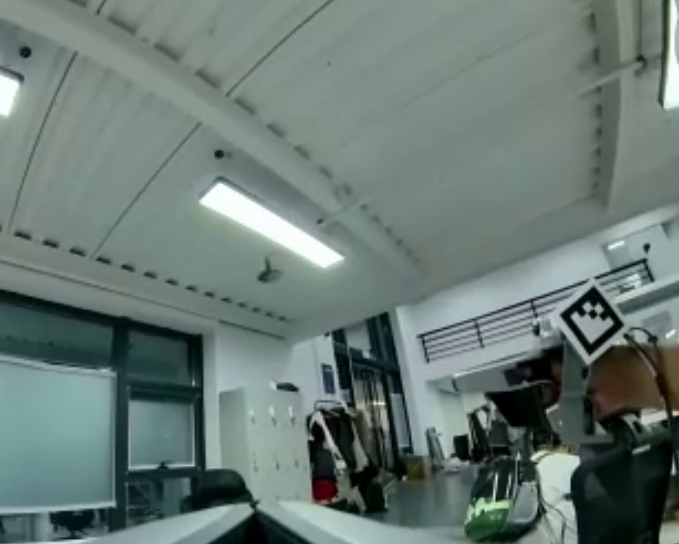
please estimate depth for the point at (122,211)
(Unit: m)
2.09

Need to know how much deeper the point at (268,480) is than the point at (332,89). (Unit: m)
0.90

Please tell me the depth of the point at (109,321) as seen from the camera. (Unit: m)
2.79

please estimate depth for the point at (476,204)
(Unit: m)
2.99

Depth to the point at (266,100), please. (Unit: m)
1.75

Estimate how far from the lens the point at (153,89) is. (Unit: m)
1.29

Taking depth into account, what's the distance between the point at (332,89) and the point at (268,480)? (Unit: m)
3.17

